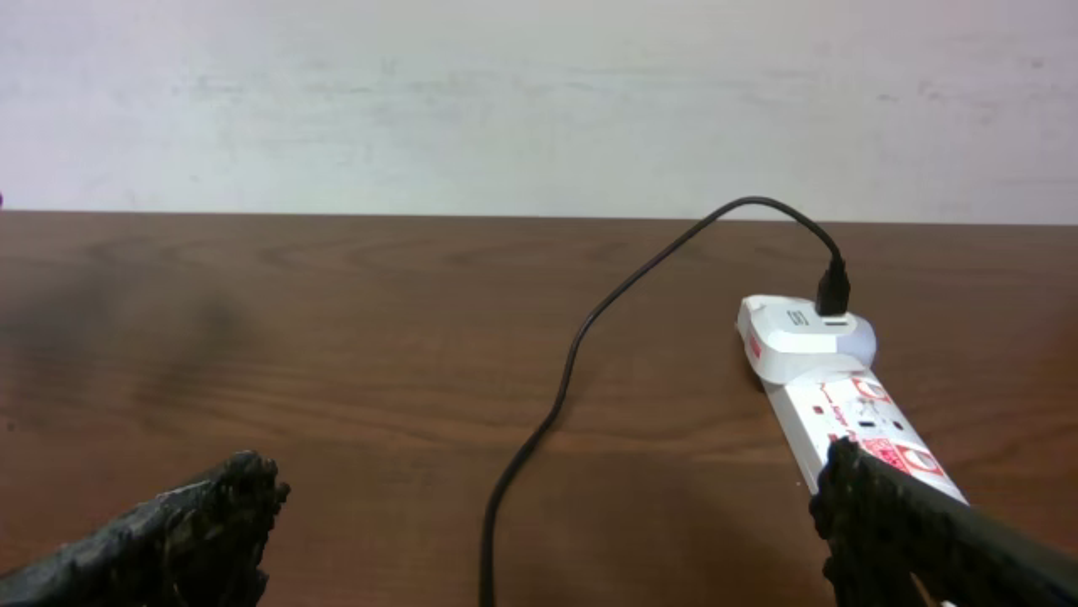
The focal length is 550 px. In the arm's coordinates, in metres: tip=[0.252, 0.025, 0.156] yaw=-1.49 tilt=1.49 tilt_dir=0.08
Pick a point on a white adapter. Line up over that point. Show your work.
White adapter: at (811, 353)
Going straight down, the gripper lands: below the image
Error right in the image ~ 0.158 m
Error up in the image ~ 0.199 m
Image right, in the arm's axes = (cos(yaw), sin(yaw)) = (cos(-1.49), sin(-1.49)) = (0.081, -0.997)
Image up, in the arm's axes = (-sin(yaw), cos(yaw)) = (0.997, 0.081)
Move = error right * image right + error up * image up = 0.158 * (0.081, -0.997) + 0.199 * (0.997, 0.081) = (0.211, -0.141) m
Goal = tip + move = (0.252, 0.025) + (0.211, -0.141) = (0.463, -0.116) m
Distance to move = sqrt(0.211**2 + (-0.141)**2) = 0.254 m
Lined up before moving (within 0.02 m)? 0.254 >= 0.02, so no
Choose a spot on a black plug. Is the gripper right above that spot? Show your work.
Black plug: at (832, 294)
Going straight down, the gripper lands: below the image
Error right in the image ~ 0.174 m
Error up in the image ~ 0.221 m
Image right, in the arm's axes = (cos(yaw), sin(yaw)) = (cos(-1.49), sin(-1.49)) = (0.081, -0.997)
Image up, in the arm's axes = (-sin(yaw), cos(yaw)) = (0.997, 0.081)
Move = error right * image right + error up * image up = 0.174 * (0.081, -0.997) + 0.221 * (0.997, 0.081) = (0.234, -0.156) m
Goal = tip + move = (0.252, 0.025) + (0.234, -0.156) = (0.486, -0.131) m
Distance to move = sqrt(0.234**2 + (-0.156)**2) = 0.281 m
Lined up (within 0.02 m)? 0.281 >= 0.02, so no
